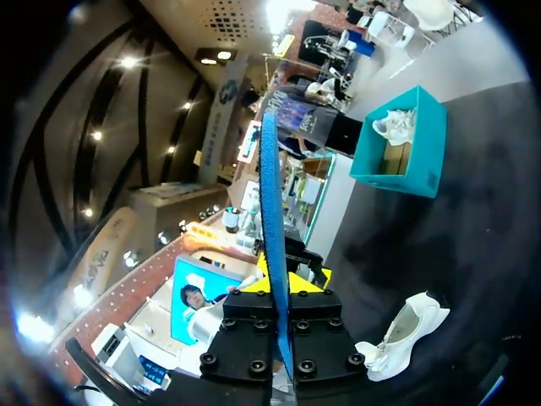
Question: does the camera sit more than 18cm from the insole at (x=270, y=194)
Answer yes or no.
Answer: No

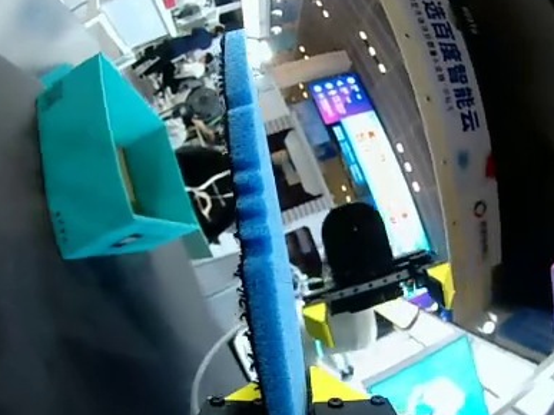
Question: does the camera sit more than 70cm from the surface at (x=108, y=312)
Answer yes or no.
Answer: No

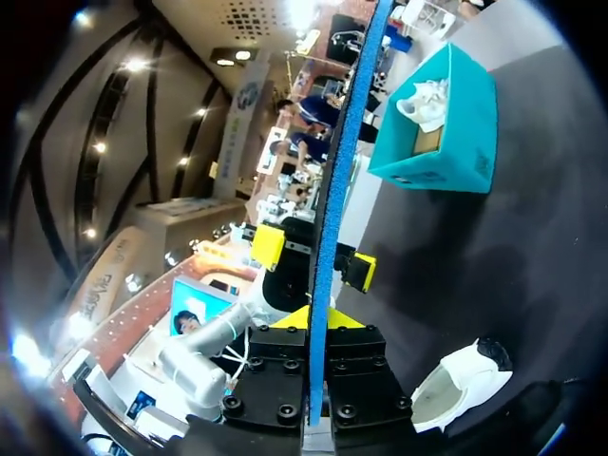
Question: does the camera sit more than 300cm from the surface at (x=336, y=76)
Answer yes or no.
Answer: Yes

